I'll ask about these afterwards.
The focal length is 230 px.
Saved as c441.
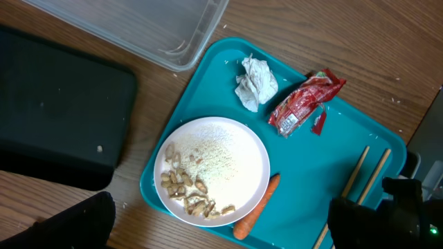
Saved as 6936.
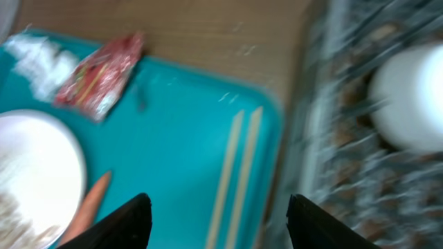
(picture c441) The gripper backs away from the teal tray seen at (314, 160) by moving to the left.
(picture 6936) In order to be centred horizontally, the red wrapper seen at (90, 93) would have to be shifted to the right.
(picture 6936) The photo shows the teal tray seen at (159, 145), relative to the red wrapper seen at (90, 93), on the right.
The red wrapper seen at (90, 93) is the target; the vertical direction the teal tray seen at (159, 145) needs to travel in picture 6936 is up.
